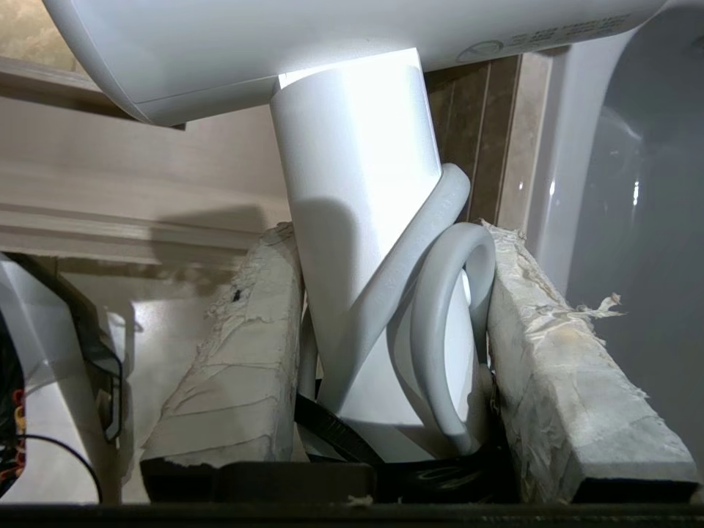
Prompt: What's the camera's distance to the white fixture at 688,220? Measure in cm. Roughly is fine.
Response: Approximately 101 cm.

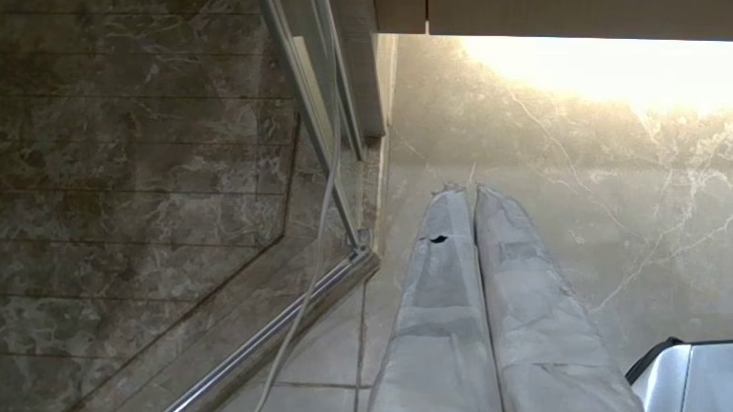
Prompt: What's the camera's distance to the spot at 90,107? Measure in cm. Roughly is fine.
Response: Approximately 98 cm.

